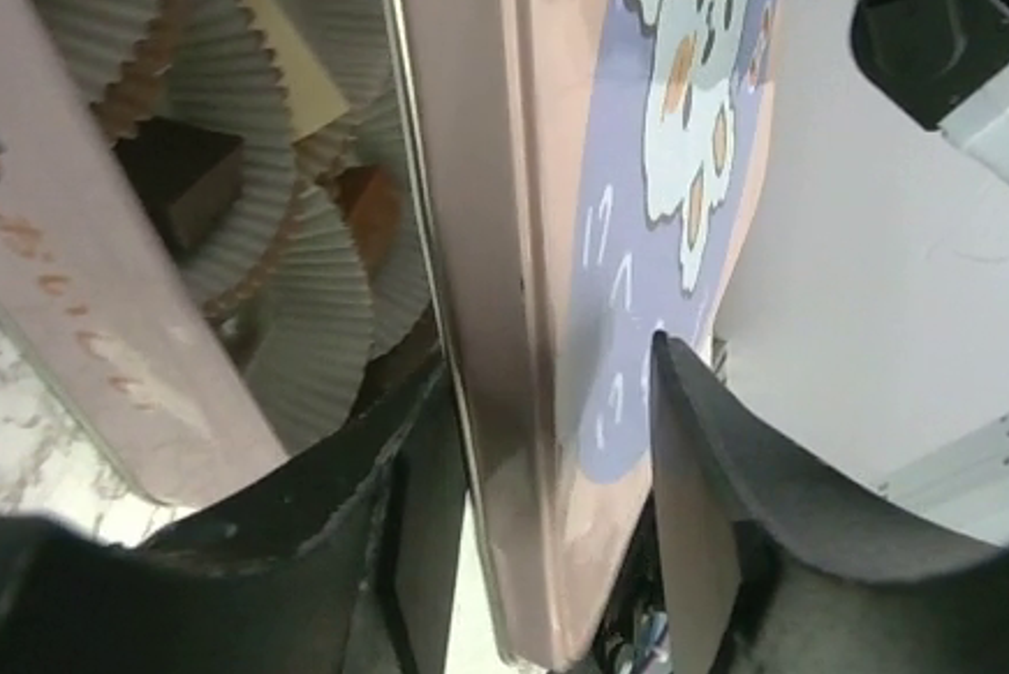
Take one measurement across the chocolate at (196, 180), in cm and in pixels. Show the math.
Real span ≈ 2.5 cm
Edge pixels: (162, 118), (218, 221)
Span in the image = sqrt((218 - 162)^2 + (221 - 118)^2) = 117 px
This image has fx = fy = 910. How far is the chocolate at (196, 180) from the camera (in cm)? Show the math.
Distance from the camera = focal length * real span / span in the image = 910 * 2.5 / 117 = 19.4 cm
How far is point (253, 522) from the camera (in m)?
0.08
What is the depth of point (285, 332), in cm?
23.7
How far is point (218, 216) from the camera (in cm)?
19.6
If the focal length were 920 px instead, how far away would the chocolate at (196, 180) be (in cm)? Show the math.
Distance from the camera = focal length * real span / span in the image = 920 * 2.5 / 117 = 19.7 cm
